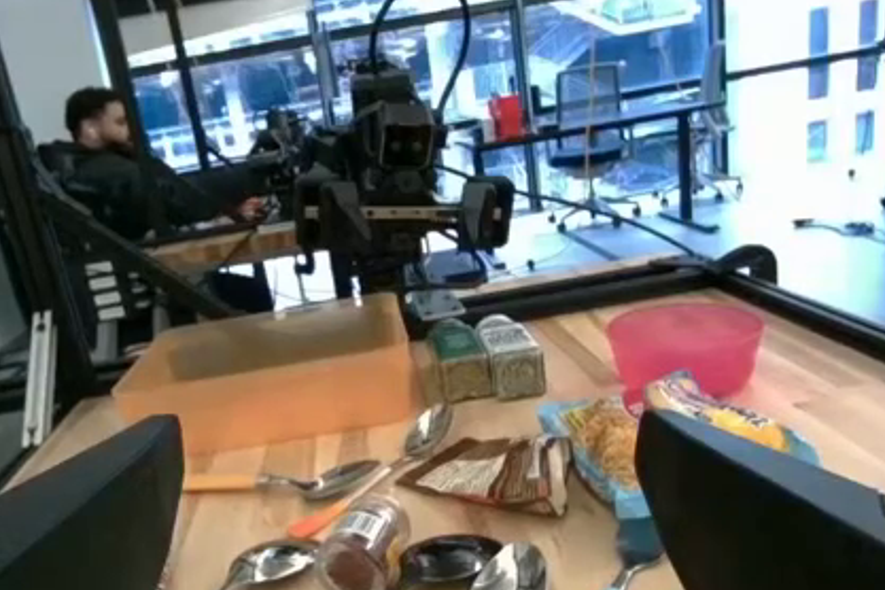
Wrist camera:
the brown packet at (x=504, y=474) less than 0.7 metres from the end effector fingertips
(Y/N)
Y.
